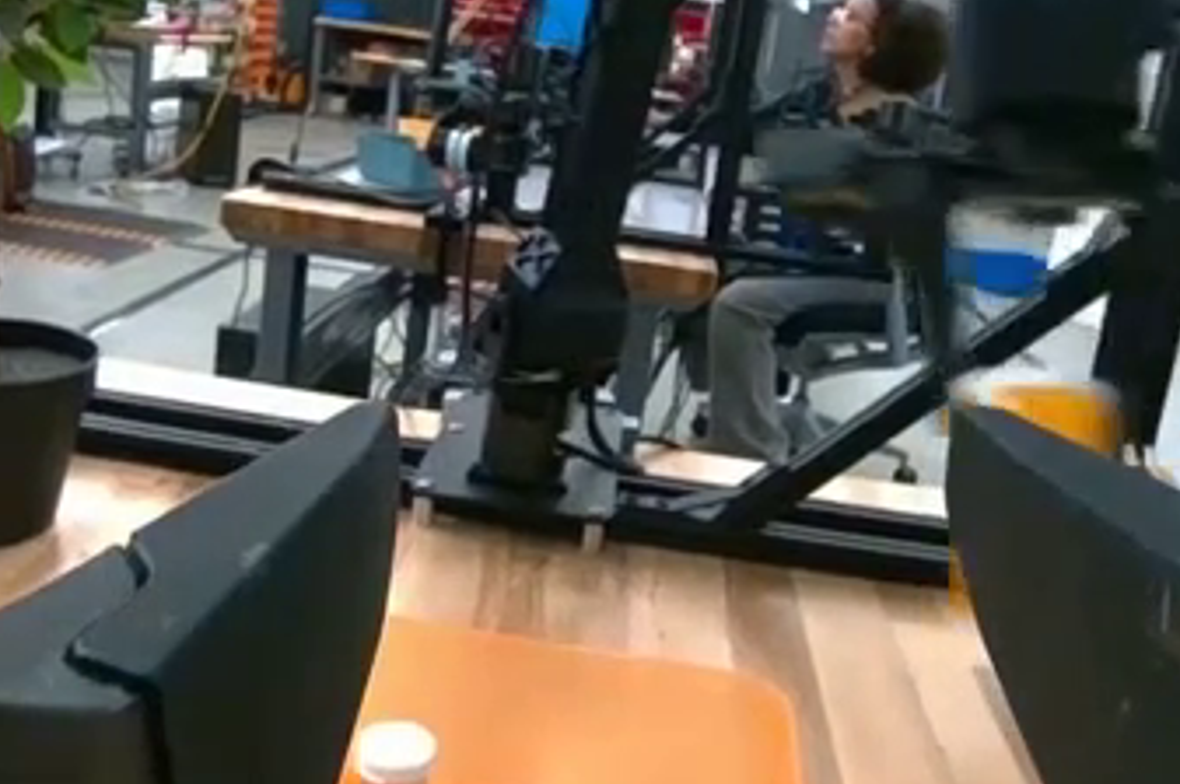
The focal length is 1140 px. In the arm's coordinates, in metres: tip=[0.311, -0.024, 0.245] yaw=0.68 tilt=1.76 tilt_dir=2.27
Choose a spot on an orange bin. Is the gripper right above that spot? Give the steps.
Orange bin: pixel (621, 761)
Where the gripper would land: below the picture
Error right in the picture ≈ 0.035 m
Error up in the picture ≈ 0.326 m
Picture right, in the arm's axes = (cos(yaw), sin(yaw)) = (cos(0.68), sin(0.68)) = (0.778, 0.629)
Picture up, in the arm's axes = (-sin(yaw), cos(yaw)) = (-0.629, 0.778)
Move = error right × picture right + error up × picture up = 0.035 × (0.778, 0.629) + 0.326 × (-0.629, 0.778) = (-0.178, 0.276) m
Goal = tip + move = (0.311, -0.024) + (-0.178, 0.276) = (0.133, 0.252) m
Distance to move = √((-0.178)² + 0.276²) = 0.328 m
Lined up (within 0.02 m)? 0.328 ≥ 0.02, so no
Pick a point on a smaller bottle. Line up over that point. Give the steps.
Smaller bottle: pixel (393, 743)
Where the gripper would land: below the picture
Error right in the picture ≈ -0.052 m
Error up in the picture ≈ 0.257 m
Picture right, in the arm's axes = (cos(yaw), sin(yaw)) = (cos(0.68), sin(0.68)) = (0.778, 0.629)
Picture up, in the arm's axes = (-sin(yaw), cos(yaw)) = (-0.629, 0.778)
Move = error right × picture right + error up × picture up = -0.052 × (0.778, 0.629) + 0.257 × (-0.629, 0.778) = (-0.202, 0.167) m
Goal = tip + move = (0.311, -0.024) + (-0.202, 0.167) = (0.109, 0.143) m
Distance to move = √((-0.202)² + 0.167²) = 0.262 m
Already lined up (within 0.02 m)? 0.262 ≥ 0.02, so no
